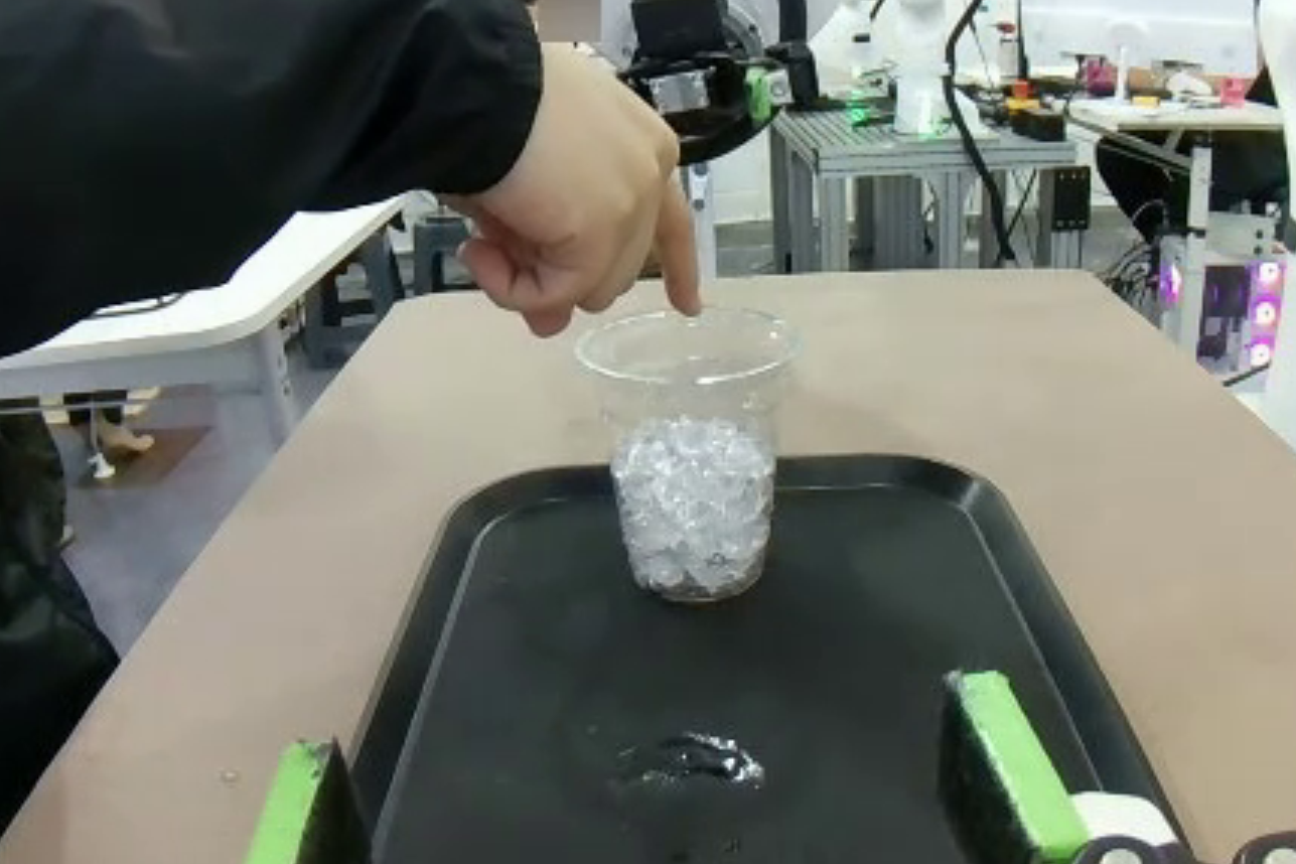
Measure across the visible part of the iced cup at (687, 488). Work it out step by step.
Real span ≈ 12.4 cm
Opposite edges: (687, 318), (687, 599)
Span in pixels = 599 - 318 = 281 px
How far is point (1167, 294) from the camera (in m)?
2.502
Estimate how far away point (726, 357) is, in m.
0.468
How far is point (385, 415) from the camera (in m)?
0.677
